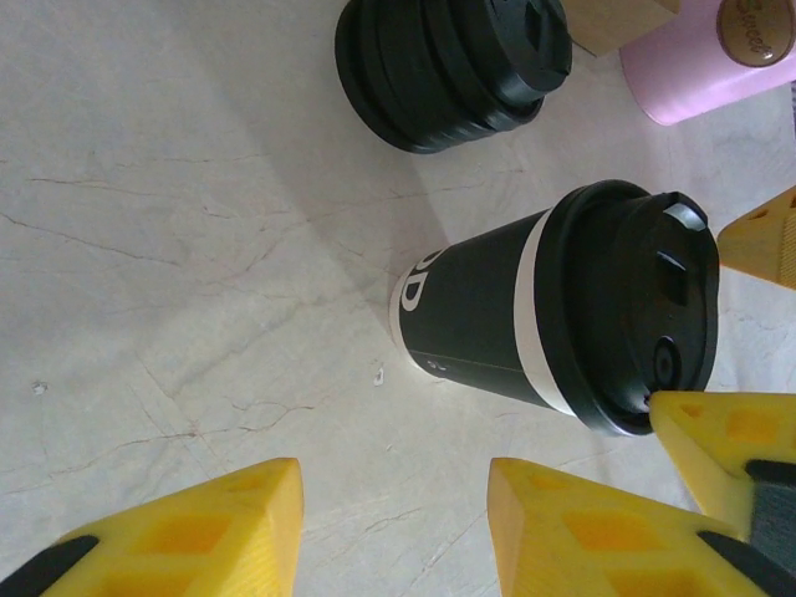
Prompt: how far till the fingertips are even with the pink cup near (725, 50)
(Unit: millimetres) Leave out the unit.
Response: 296

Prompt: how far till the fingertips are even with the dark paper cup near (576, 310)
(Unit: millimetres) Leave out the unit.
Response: 65

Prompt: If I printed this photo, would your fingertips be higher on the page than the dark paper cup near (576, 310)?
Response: no

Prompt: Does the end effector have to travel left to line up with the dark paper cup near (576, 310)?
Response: no

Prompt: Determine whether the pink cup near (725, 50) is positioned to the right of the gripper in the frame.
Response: yes

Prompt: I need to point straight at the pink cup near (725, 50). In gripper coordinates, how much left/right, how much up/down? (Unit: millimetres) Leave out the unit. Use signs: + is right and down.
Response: [225, -81]

